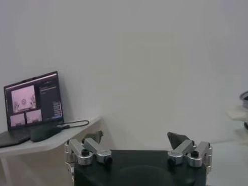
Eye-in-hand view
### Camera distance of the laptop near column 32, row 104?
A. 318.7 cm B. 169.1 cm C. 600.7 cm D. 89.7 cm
D

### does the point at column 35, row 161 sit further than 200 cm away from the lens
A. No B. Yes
A

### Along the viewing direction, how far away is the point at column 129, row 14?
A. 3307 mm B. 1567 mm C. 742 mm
C

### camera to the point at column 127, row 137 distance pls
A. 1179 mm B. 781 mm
B

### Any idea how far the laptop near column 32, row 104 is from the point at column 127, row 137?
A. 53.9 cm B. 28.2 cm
A

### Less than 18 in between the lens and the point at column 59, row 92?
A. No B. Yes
A

